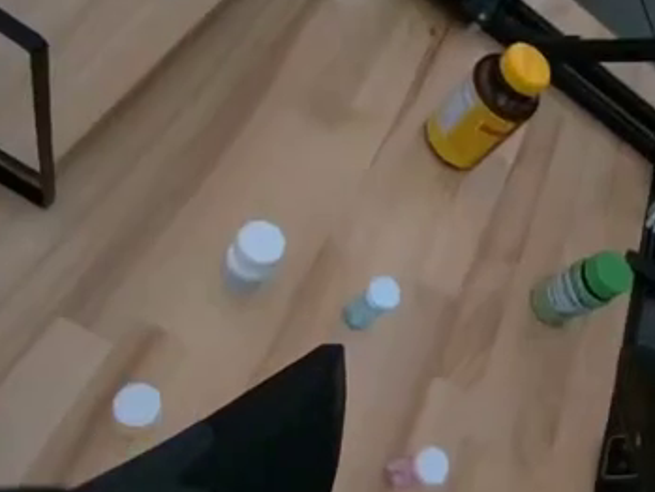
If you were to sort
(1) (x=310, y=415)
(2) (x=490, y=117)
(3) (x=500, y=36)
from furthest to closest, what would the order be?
1. (3) (x=500, y=36)
2. (2) (x=490, y=117)
3. (1) (x=310, y=415)

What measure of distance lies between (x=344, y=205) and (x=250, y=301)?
129 mm

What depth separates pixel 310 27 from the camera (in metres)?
0.633

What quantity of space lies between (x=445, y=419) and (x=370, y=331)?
10.0cm

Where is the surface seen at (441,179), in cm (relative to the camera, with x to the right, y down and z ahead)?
(11.8, -6.8, 61.7)

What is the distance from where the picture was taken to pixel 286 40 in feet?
2.015

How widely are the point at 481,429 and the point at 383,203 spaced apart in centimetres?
22.6

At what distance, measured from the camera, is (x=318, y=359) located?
0.329 ft

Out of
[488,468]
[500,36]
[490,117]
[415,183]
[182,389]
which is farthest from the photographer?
[500,36]

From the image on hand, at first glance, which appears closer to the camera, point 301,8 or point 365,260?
point 365,260

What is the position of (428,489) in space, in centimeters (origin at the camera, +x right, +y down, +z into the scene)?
(8.2, 19.8, 48.1)

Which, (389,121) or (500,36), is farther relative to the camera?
(500,36)

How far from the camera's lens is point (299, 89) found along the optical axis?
0.597m

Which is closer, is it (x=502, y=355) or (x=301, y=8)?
(x=502, y=355)

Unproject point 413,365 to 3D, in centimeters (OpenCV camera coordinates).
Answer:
(7.6, 10.4, 52.2)

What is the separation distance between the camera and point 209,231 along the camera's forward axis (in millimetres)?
507

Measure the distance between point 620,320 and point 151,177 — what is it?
49.5 centimetres

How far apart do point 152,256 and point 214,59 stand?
7.87 inches

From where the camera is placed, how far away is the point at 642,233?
2.309ft

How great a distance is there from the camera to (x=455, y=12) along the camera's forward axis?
2.389 ft

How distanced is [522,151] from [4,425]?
1.794 feet

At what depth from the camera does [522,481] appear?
0.512 metres

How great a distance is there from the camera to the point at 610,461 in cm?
53.3
